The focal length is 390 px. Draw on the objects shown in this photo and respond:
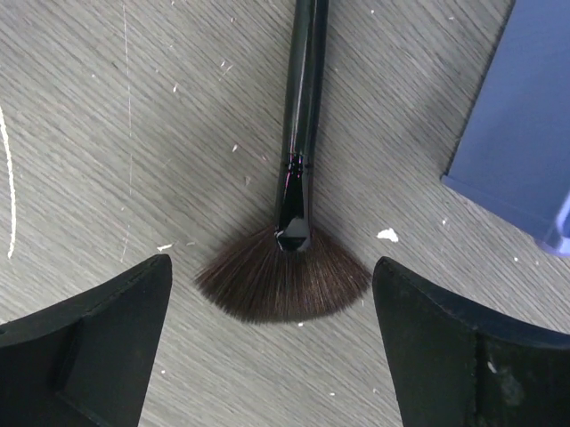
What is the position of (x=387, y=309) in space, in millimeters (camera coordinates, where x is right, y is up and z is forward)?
(34, -32, 129)

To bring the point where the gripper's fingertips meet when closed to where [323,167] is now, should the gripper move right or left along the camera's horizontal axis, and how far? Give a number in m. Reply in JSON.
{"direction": "right", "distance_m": 0.024}

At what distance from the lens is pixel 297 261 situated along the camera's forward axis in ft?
0.582

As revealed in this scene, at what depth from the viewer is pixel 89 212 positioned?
0.565 ft

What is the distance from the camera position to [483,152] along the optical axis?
151mm

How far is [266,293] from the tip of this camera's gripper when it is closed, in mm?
36

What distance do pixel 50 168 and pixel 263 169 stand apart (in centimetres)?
9.3

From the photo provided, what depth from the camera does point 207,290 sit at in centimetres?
18.2

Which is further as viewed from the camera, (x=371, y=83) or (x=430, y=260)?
(x=430, y=260)

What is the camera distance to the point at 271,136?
0.548 ft

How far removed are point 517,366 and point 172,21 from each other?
158 mm

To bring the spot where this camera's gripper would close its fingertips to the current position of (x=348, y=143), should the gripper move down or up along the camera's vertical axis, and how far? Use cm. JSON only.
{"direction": "up", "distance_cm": 5.1}

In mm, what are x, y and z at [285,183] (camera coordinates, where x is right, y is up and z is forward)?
(0, 13, 164)

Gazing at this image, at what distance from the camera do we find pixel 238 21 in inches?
6.02

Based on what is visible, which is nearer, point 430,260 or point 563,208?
point 563,208

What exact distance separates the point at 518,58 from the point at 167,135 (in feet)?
0.460

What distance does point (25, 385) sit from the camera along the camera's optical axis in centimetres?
6.2

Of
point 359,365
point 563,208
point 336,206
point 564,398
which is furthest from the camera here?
point 359,365

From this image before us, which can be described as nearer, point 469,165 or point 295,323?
point 469,165

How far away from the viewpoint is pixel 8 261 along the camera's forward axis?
0.177 metres

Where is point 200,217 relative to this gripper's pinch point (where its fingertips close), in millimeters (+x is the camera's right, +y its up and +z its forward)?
(-32, 18, 28)

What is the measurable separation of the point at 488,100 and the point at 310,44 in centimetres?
7.5

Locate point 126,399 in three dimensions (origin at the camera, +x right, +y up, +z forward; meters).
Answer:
(-0.044, -0.052, 0.104)

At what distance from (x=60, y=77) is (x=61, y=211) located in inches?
2.27

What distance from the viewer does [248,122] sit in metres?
0.165

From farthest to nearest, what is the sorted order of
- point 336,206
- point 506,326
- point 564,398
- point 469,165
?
1. point 336,206
2. point 469,165
3. point 506,326
4. point 564,398
